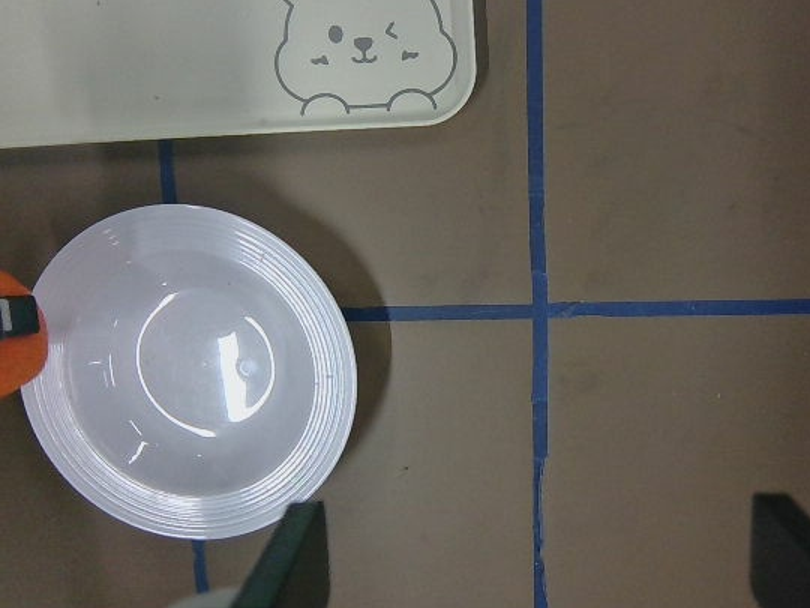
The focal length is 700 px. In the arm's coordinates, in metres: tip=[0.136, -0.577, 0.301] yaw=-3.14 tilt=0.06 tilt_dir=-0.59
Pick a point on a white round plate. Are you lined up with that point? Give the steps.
White round plate: at (191, 403)
Spot straight below the gripper: (526, 312)
Error right in the picture ≈ -0.230 m
Error up in the picture ≈ -0.059 m
Picture right, in the arm's axes = (cos(yaw), sin(yaw)) = (cos(-3.14), sin(-3.14)) = (-1.000, -0.002)
Picture up, in the arm's axes = (-sin(yaw), cos(yaw)) = (0.002, -1.000)
Move = error right · picture right + error up · picture up = -0.230 · (-1.000, -0.002) + (-0.059) · (0.002, -1.000) = (0.230, 0.059) m
Goal = tip + move = (0.136, -0.577) + (0.230, 0.059) = (0.366, -0.518) m
Length of the move = √(0.230² + 0.059²) = 0.237 m
Lined up (within 0.02 m)? 0.237 ≥ 0.02, so no
